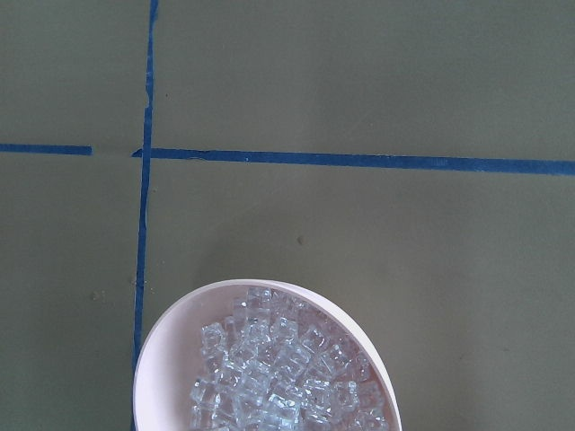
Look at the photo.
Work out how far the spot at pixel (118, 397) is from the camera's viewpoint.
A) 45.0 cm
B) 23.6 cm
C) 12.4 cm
A) 45.0 cm
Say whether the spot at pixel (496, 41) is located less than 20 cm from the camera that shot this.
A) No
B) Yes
A) No
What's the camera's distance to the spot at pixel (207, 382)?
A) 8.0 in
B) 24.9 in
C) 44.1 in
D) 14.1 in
D) 14.1 in
